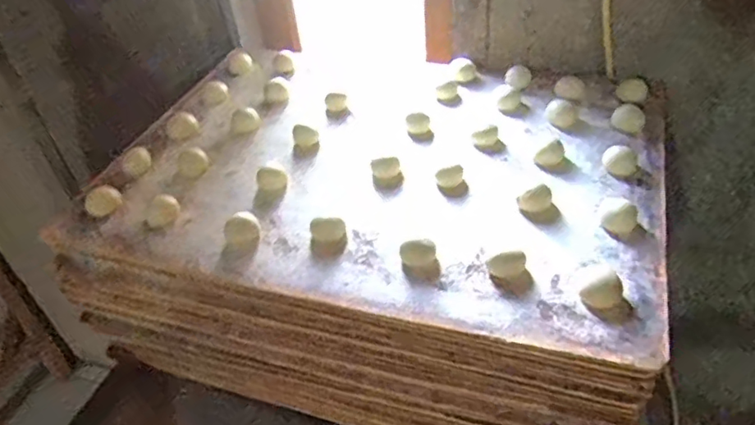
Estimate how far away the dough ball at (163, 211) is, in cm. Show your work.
Endpoints: (162, 193), (162, 227)
True size ≈ 3.5 cm
Apparent size = 227 - 193 = 34 px
Focal length ≈ 570 px
Depth = focal length × true size / apparent size = 570 × 3.5 / 34 = 58.7 cm
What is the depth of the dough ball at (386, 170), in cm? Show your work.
Endpoints: (371, 172), (402, 172)
True size ≈ 3.2 cm
Apparent size = 402 - 371 = 31 px
Depth = focal length × true size / apparent size = 570 × 3.2 / 31 = 58.8 cm
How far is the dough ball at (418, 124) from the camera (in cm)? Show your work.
Endpoints: (405, 124), (430, 124)
True size ≈ 2.8 cm
Apparent size = 430 - 405 = 25 px
Depth = focal length × true size / apparent size = 570 × 2.8 / 25 = 63.8 cm
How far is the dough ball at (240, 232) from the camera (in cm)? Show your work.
Endpoints: (242, 211), (242, 249)
True size ≈ 3.7 cm
Apparent size = 249 - 211 = 38 px
Depth = focal length × true size / apparent size = 570 × 3.7 / 38 = 55.5 cm
